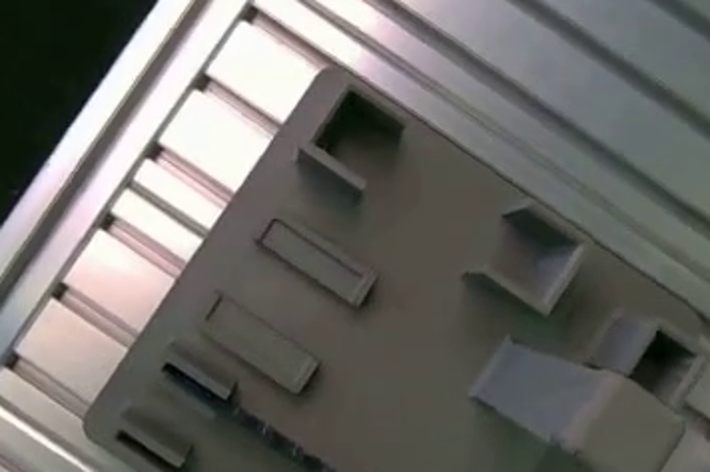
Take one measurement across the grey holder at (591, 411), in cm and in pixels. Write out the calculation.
Actual size ≈ 2.6 cm
Edge pixels: (557, 444), (604, 370)
Size in the image = √((604 − 557)² + (444 − 370)²) = 88 px
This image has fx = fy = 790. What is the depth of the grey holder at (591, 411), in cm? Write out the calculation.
Distance = focal length × actual size / size in the image = 790 × 2.6 / 88 = 23.3 cm
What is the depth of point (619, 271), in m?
0.37
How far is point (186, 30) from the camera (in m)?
0.38
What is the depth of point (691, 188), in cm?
37.6
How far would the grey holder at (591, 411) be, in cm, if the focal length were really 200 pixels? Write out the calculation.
Distance = focal length × actual size / size in the image = 200 × 2.6 / 88 = 5.9 cm
